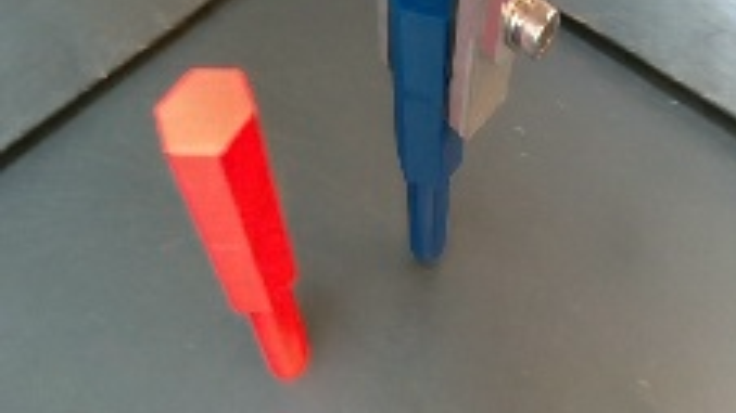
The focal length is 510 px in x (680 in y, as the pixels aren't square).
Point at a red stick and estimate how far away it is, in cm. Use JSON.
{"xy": [210, 131], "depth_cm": 11.1}
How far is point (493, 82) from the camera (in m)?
0.145
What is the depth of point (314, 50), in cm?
27.4
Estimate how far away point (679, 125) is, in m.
0.249
